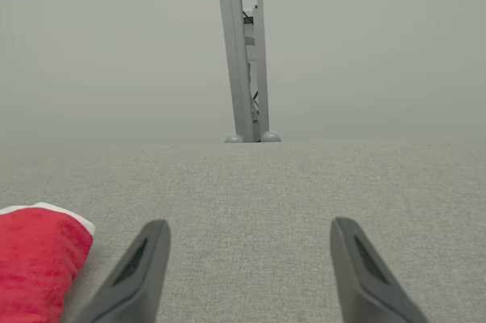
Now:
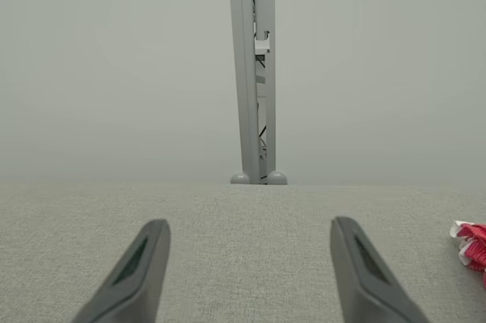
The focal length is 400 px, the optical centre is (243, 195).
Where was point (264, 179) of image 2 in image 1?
[258, 140]
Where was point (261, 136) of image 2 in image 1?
[254, 99]
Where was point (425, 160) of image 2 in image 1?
[419, 115]
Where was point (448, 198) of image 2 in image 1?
[437, 147]
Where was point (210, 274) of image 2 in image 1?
[200, 226]
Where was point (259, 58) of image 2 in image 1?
[248, 20]
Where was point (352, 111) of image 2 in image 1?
[343, 67]
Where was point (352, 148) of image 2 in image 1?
[345, 106]
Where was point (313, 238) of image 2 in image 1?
[301, 189]
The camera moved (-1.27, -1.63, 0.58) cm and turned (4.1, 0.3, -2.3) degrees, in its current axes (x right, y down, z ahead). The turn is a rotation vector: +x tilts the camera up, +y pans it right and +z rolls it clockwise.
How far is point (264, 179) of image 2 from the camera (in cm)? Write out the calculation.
Same point in image 1: (258, 140)
Lens distortion: small
Without the rotation = (258, 140) rotated by (-4.1, -0.3, 2.3) degrees = (257, 170)
Shift in y = 170 - 179 = -9 px, too small to triangulate
Depth by eye ≈ 81.4 cm
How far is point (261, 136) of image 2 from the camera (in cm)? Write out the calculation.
Same point in image 1: (254, 99)
Lens distortion: small
Without the rotation = (254, 99) rotated by (-4.1, -0.3, 2.3) degrees = (255, 129)
Shift in y = 129 - 136 = -7 px, too small to triangulate
Depth by eye ≈ 76.9 cm
